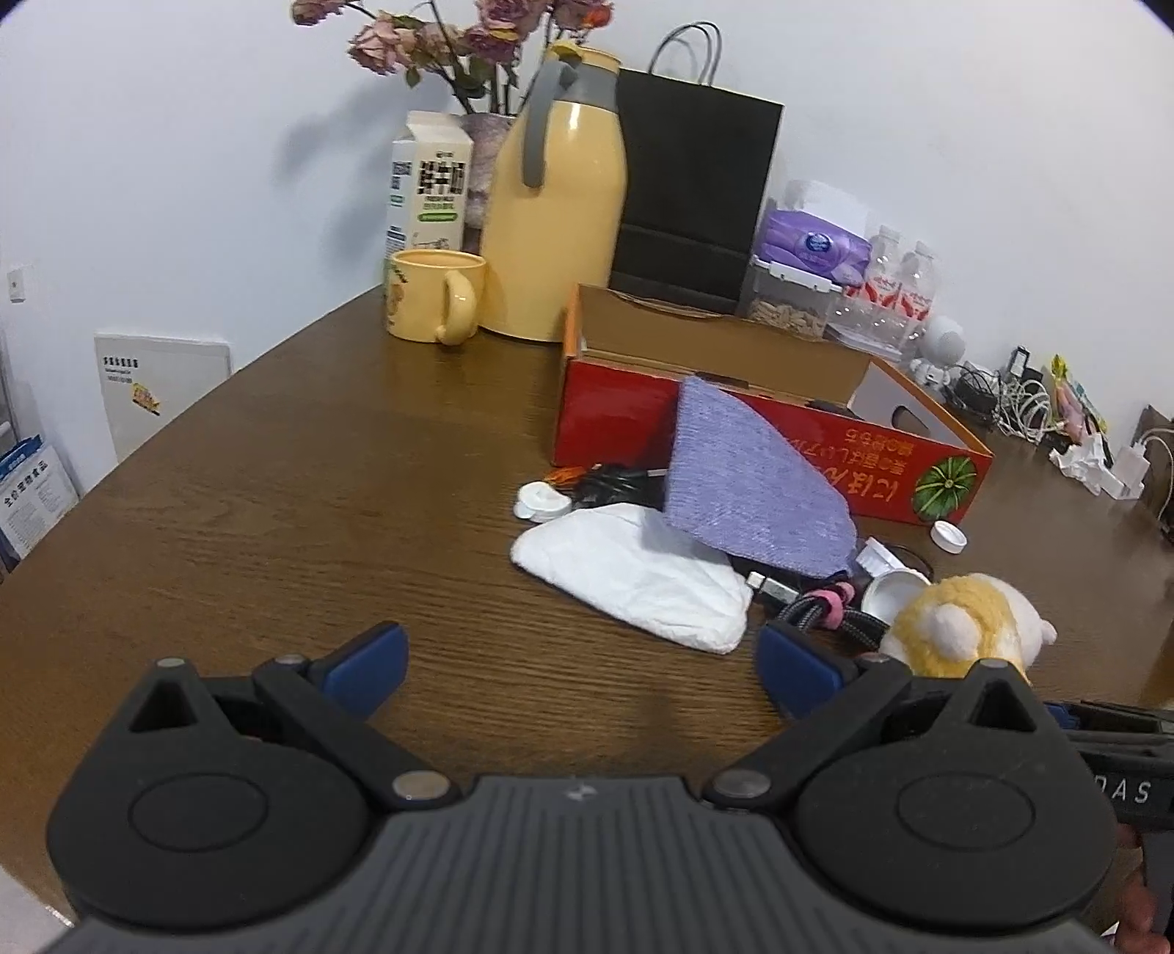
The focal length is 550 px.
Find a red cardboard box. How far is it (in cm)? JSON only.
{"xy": [910, 465], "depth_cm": 33.1}
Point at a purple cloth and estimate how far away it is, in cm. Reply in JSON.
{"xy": [739, 488], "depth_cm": 26.5}
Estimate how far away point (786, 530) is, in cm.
27.2
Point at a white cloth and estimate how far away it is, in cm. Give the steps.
Pixel: (617, 558)
Endpoints: (553, 520), (745, 621)
Size in pixels = √((745 − 553)² + (621 − 520)²) = 217 px
Physical size ≈ 10.5 cm
Depth = focal length × physical size / size in pixels = 550 × 10.5 / 217 = 26.6 cm
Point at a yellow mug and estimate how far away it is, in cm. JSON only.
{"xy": [434, 286], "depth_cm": 46.1}
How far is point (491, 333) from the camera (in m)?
0.543
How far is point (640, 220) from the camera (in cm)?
60.2
